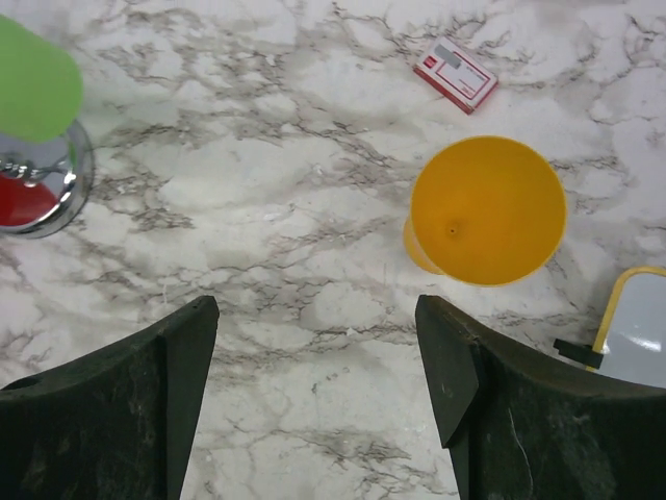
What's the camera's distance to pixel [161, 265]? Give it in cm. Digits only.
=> 42
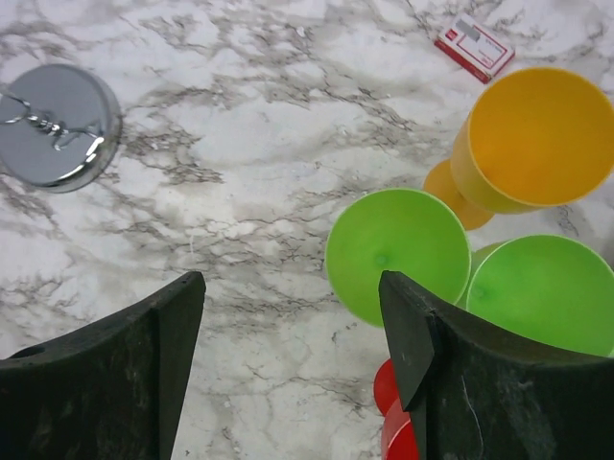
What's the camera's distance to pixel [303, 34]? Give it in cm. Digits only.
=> 41
